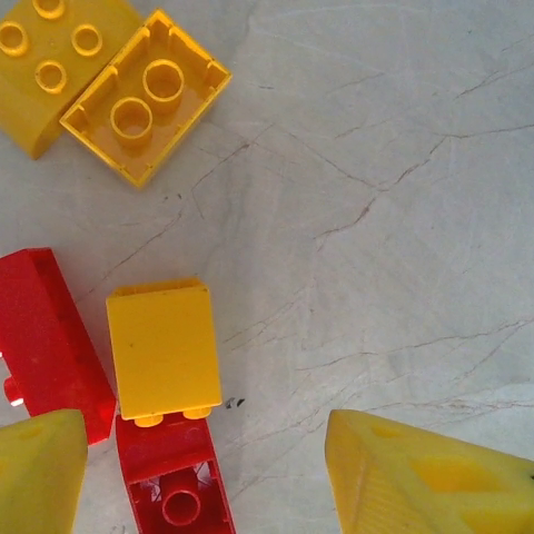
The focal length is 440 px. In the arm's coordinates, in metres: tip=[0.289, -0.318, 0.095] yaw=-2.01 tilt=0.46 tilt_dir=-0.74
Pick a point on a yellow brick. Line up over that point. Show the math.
Yellow brick: pixel (162, 348)
Where the gripper would land: (185, 380)
Offset right in the image ≈ -0.007 m
Offset up in the image ≈ 0.010 m
Image right, in the arm's axes = (cos(yaw), sin(yaw)) = (cos(-2.01), sin(-2.01)) = (-0.425, -0.905)
Image up, in the arm's axes = (-sin(yaw), cos(yaw)) = (0.905, -0.425)
Move = offset right × image right + offset up × image up = -0.007 × (-0.425, -0.905) + 0.010 × (0.905, -0.425) = (0.012, 0.002) m
Target = tip + move = (0.289, -0.318) + (0.012, 0.002) = (0.301, -0.316) m
Distance to move = √(0.012² + 0.002²) = 0.012 m
Lined up before moving (within 0.02 m)? 0.012 < 0.02, so yes
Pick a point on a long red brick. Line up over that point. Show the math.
Long red brick: pixel (36, 339)
Where the gripper would land: (185, 380)
Offset right in the image ≈ -0.045 m
Offset up in the image ≈ 0.014 m
Image right, in the arm's axes = (cos(yaw), sin(yaw)) = (cos(-2.01), sin(-2.01)) = (-0.425, -0.905)
Image up, in the arm's axes = (-sin(yaw), cos(yaw)) = (0.905, -0.425)
Move = offset right × image right + offset up × image up = -0.045 × (-0.425, -0.905) + 0.014 × (0.905, -0.425) = (0.032, 0.035) m
Target = tip + move = (0.289, -0.318) + (0.032, 0.035) = (0.321, -0.283) m
Distance to move = √(0.032² + 0.035²) = 0.047 m
Lined up before moving (within 0.02 m)? 0.047 ≥ 0.02, so no
